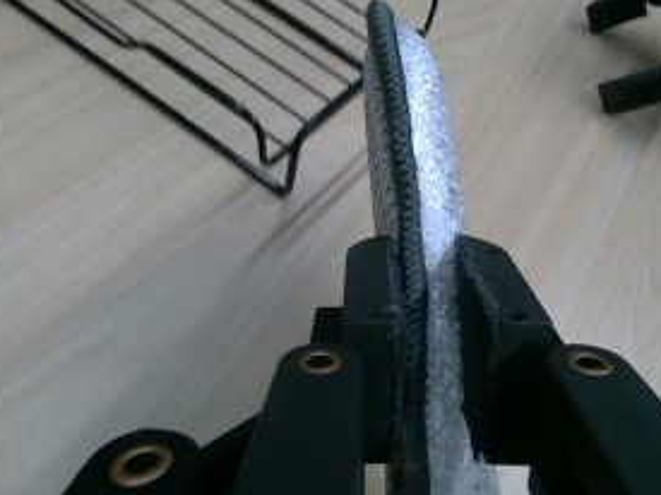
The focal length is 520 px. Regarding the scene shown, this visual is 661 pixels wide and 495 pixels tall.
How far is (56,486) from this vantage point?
0.173 metres

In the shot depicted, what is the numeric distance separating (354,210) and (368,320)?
0.585 ft

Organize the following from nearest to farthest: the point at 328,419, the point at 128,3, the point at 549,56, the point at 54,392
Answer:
the point at 328,419, the point at 54,392, the point at 128,3, the point at 549,56

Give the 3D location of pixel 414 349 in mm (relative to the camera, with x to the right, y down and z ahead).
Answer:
(15, 18, 89)

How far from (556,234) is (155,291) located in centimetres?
20.1

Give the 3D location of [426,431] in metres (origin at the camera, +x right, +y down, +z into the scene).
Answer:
(0.016, 0.030, 0.084)

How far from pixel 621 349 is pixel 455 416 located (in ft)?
0.648

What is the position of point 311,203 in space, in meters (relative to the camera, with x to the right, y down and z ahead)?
(-0.009, -0.021, 0.251)

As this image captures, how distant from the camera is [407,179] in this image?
10.9cm

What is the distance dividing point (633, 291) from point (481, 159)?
0.108m

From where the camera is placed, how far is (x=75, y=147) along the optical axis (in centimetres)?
24.3

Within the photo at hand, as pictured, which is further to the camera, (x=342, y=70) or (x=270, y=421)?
(x=342, y=70)

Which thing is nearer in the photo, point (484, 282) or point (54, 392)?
point (484, 282)

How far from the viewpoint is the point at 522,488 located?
0.198 metres

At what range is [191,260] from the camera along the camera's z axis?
22.3 cm

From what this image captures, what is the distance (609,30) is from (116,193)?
1.285 feet

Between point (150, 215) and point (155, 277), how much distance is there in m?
0.031

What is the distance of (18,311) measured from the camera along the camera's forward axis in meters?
0.200

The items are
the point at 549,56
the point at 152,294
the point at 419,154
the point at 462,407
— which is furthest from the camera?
the point at 549,56

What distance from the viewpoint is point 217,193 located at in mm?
244

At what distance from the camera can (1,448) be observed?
0.176m

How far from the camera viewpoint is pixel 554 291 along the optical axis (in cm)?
25.1

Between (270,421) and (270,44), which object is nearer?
(270,421)
